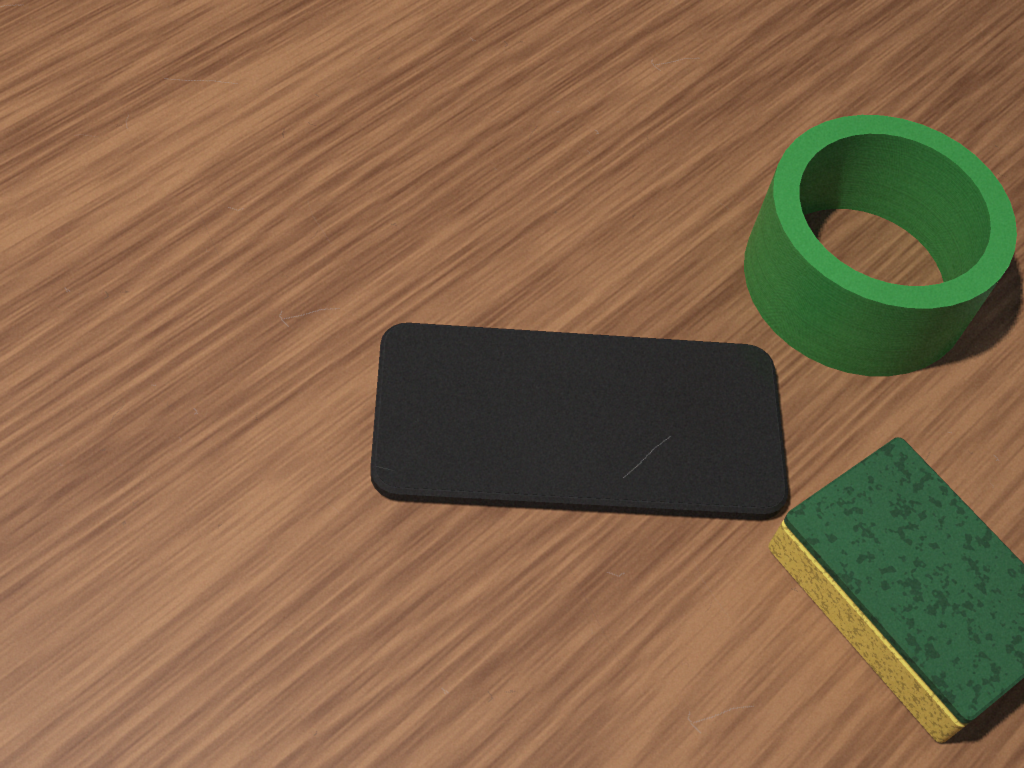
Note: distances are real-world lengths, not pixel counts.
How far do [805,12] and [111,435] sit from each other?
38.4 centimetres

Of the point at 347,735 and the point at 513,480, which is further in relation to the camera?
the point at 513,480

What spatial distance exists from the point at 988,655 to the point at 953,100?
288mm

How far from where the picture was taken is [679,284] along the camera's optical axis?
21.55 inches

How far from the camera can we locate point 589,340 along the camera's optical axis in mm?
519

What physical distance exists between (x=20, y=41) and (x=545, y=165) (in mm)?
239

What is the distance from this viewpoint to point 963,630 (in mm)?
446

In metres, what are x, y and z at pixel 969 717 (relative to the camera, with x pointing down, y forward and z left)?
(0.109, 0.430, -0.149)

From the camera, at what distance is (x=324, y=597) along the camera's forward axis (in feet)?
1.514

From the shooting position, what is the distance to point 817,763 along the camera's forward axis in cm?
44.7

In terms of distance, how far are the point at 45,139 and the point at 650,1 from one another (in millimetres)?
286

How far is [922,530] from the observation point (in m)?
0.465

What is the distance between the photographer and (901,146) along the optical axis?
541mm

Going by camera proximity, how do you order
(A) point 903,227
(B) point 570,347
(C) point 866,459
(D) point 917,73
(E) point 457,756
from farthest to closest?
(D) point 917,73 > (A) point 903,227 > (B) point 570,347 > (C) point 866,459 > (E) point 457,756

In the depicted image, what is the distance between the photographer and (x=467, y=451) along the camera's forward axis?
1.600 ft

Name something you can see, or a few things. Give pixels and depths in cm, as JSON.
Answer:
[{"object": "phone", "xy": [577, 422], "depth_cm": 49.9}, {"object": "sponge", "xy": [912, 585], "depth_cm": 45.3}]

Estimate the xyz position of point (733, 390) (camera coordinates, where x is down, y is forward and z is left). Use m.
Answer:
(0.003, 0.512, -0.086)

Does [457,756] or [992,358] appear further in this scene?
[992,358]
